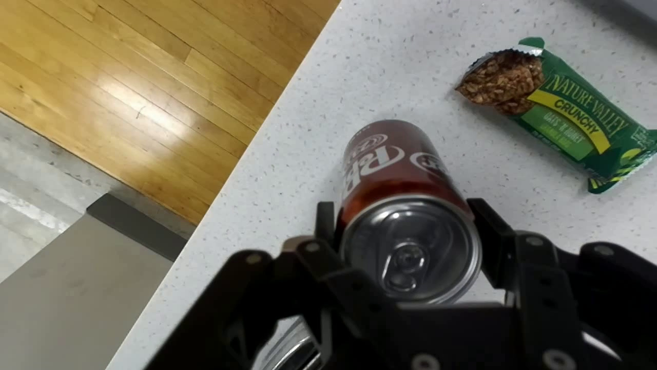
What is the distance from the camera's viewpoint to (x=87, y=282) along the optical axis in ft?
3.70

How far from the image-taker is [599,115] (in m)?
0.23

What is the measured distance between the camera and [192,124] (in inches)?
48.49

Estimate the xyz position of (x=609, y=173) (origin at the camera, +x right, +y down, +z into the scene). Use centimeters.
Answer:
(18.2, -0.5, 24.6)

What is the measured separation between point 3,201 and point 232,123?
1.02 m

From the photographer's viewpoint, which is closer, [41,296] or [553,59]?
[553,59]

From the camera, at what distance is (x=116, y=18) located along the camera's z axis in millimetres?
1097

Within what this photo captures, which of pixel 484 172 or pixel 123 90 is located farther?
pixel 123 90

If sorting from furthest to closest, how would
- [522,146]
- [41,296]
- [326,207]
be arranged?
[41,296] > [522,146] > [326,207]

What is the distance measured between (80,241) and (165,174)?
1.086 feet

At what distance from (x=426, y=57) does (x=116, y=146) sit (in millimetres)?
1325

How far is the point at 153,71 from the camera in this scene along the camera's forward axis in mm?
1160

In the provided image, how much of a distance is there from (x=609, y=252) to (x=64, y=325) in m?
1.26

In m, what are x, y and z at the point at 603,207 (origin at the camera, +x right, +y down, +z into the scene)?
(0.203, 0.020, 0.280)

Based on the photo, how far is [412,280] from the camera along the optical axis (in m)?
0.15

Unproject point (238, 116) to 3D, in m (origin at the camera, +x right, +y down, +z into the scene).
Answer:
(-0.301, -0.206, 1.203)

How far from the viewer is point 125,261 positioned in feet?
4.11

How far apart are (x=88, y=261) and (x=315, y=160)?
1.19m

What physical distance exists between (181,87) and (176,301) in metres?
0.95

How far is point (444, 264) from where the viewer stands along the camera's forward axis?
149 mm

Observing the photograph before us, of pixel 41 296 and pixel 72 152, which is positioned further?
pixel 72 152

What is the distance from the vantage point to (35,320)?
3.215ft

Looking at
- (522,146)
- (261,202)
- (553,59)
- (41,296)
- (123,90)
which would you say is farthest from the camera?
(123,90)
